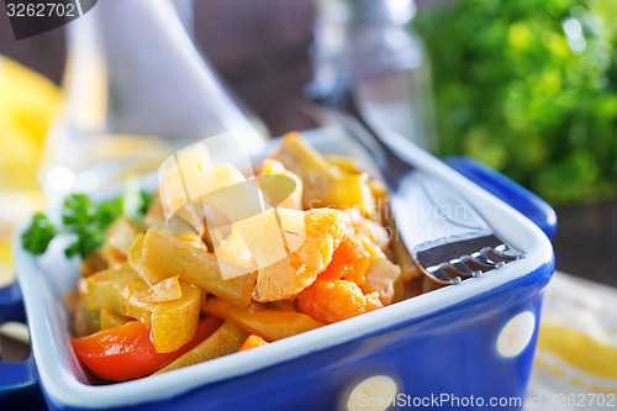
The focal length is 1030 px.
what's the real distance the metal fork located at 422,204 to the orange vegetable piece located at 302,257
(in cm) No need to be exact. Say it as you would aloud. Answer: Six centimetres.
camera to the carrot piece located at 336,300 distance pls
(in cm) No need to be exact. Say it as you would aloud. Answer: Twenty-eight centimetres.
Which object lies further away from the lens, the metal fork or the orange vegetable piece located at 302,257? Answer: The metal fork.
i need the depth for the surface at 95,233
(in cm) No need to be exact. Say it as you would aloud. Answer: Thirty-five centimetres.
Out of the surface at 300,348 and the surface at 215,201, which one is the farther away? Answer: The surface at 215,201.
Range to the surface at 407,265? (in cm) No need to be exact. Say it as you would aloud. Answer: Thirty centimetres.
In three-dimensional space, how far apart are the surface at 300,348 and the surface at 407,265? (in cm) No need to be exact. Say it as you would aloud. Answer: Six centimetres.
